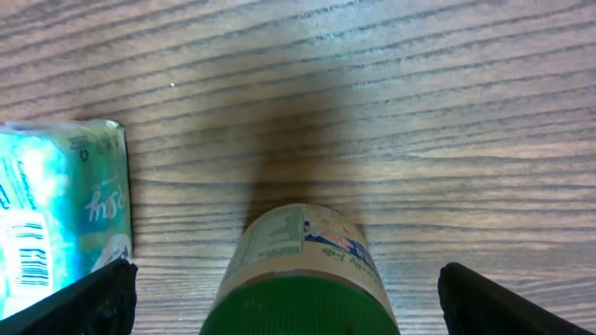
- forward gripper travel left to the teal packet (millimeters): 16
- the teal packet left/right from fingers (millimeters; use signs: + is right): -80
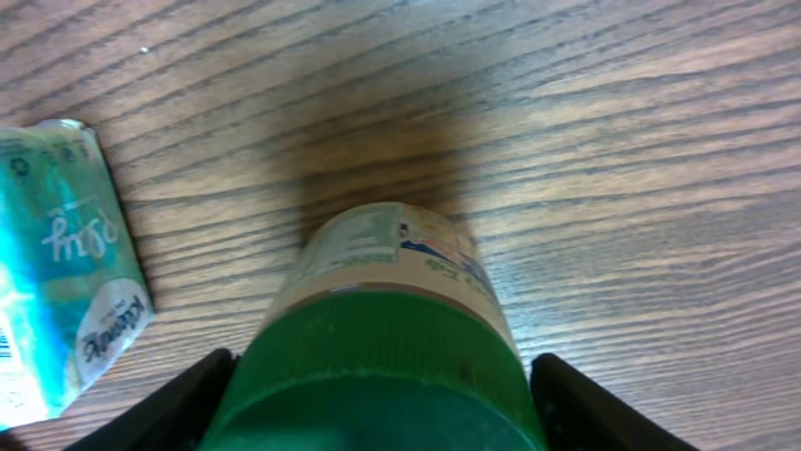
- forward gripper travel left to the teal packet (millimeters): 19
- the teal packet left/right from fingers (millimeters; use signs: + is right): -89
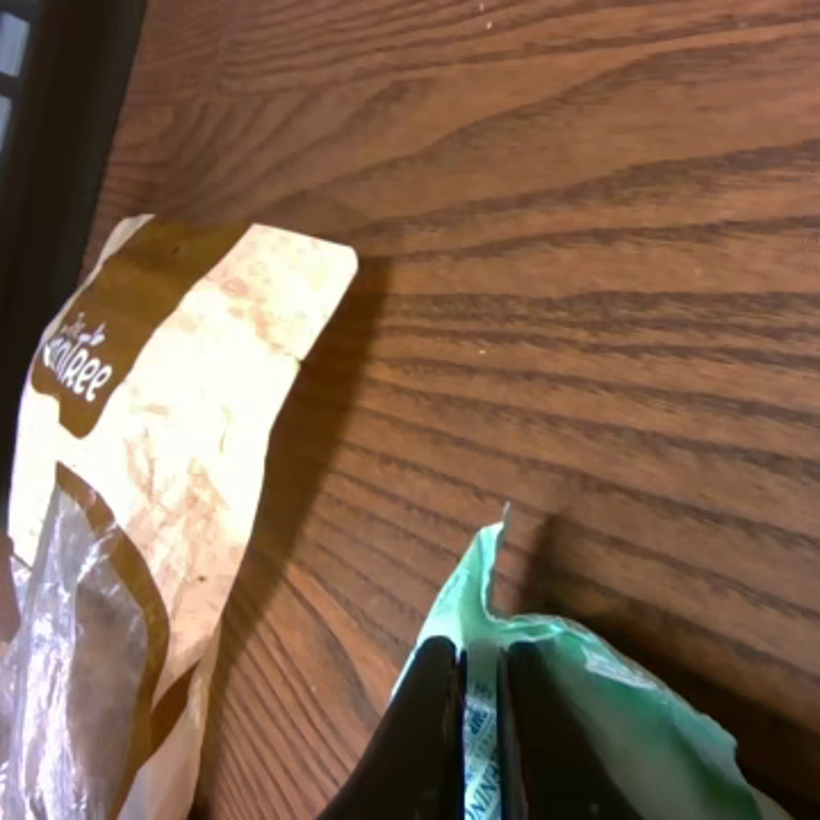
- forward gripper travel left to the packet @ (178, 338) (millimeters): 88
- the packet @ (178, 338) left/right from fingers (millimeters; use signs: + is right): -75
